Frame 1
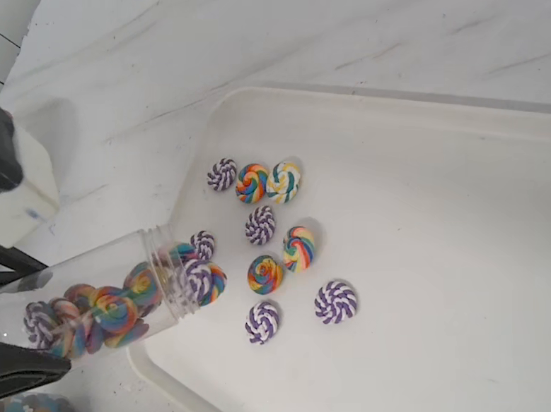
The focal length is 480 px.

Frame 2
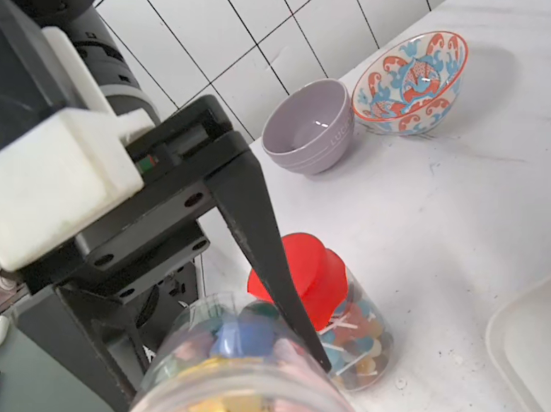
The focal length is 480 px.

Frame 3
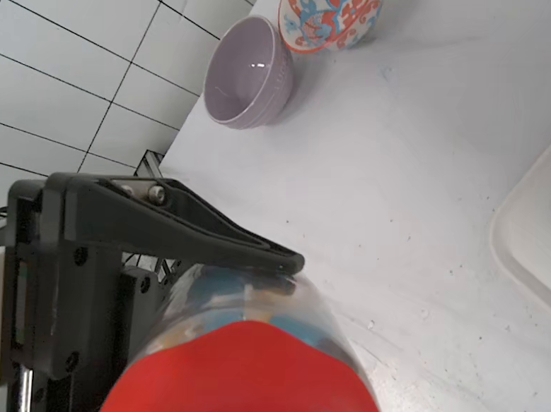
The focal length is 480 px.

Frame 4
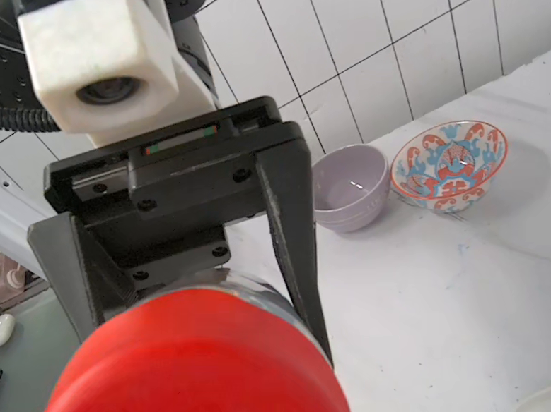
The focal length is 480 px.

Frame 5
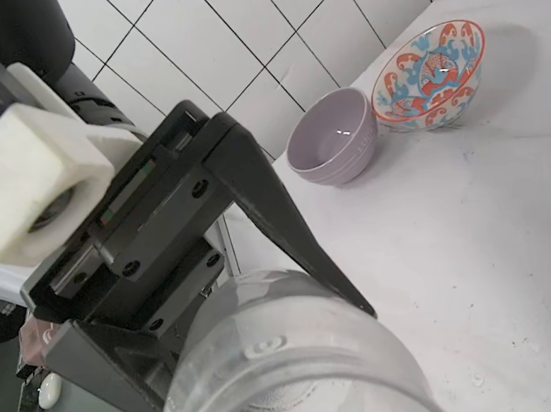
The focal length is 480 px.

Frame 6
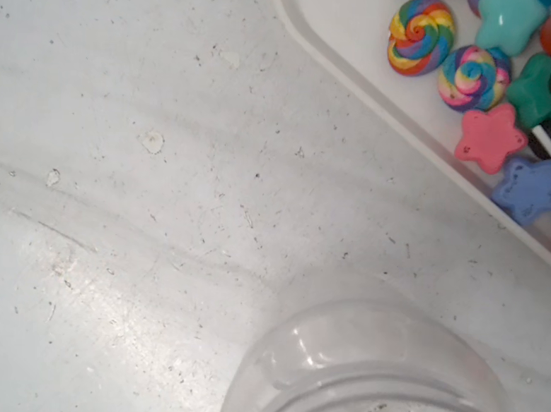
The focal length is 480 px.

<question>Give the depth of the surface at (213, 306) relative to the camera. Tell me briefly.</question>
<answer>Somewhere near 205 millimeters.</answer>
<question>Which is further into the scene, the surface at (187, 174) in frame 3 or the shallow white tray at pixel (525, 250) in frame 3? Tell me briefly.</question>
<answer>The surface at (187, 174) in frame 3 is further away.</answer>
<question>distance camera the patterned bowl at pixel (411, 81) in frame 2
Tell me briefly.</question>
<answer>573 millimeters.</answer>
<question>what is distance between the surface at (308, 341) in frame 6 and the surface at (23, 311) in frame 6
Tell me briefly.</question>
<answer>I'd say 132 millimeters.</answer>
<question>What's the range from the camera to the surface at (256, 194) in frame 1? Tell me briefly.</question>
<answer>It's 344 millimeters away.</answer>
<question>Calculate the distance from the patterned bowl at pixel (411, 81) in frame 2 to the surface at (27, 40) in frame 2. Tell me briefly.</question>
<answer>roughly 527 millimeters</answer>
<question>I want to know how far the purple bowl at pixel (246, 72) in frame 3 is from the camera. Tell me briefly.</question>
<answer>575 millimeters, roughly.</answer>
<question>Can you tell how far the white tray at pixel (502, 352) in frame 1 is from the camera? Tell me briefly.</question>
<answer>It's roughly 237 millimeters from the lens.</answer>
